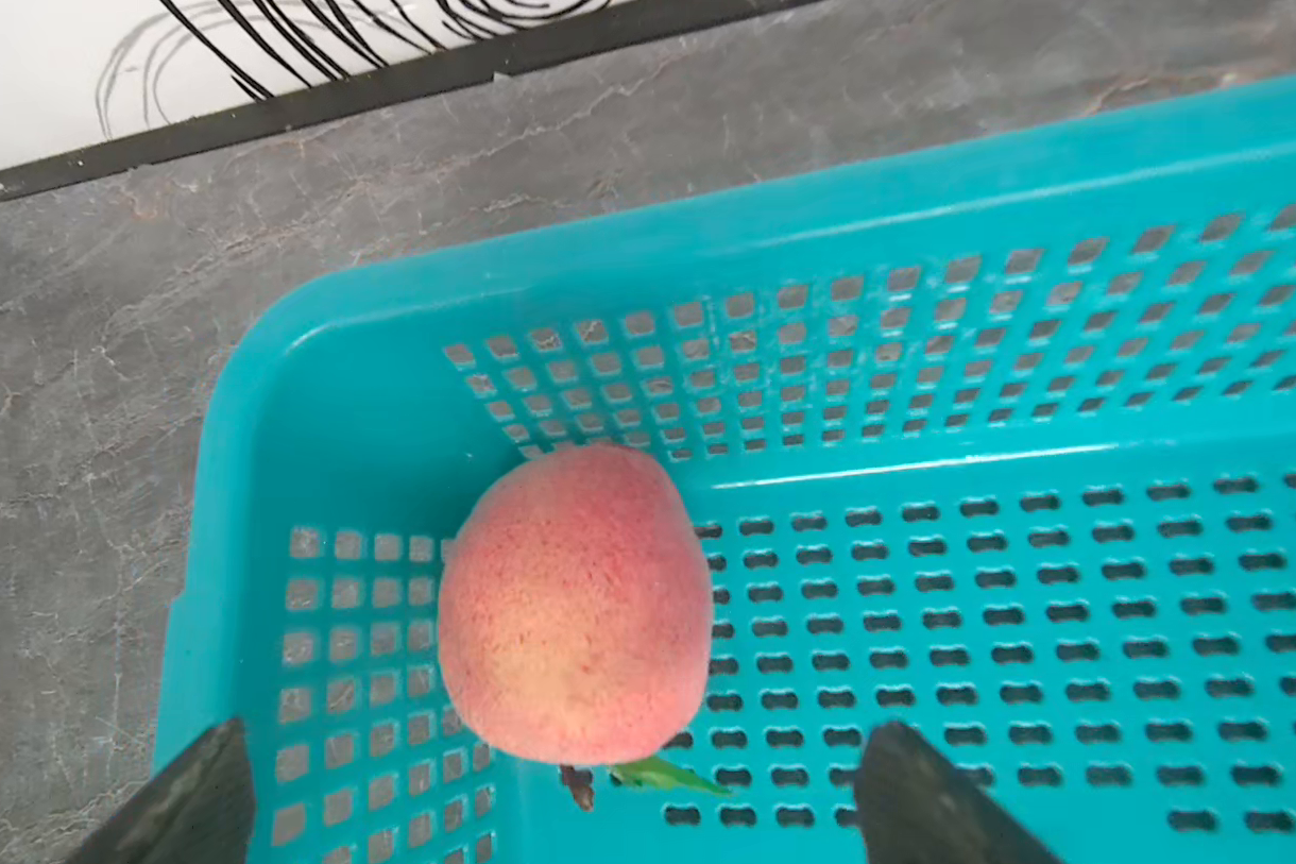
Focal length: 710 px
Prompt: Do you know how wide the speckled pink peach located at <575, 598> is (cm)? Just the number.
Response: 6.3

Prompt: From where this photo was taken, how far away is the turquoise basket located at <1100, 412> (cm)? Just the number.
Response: 18.7

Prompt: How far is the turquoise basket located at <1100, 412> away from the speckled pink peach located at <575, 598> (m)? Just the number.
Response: 0.147

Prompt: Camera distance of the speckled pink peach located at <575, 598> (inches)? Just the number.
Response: 6.0

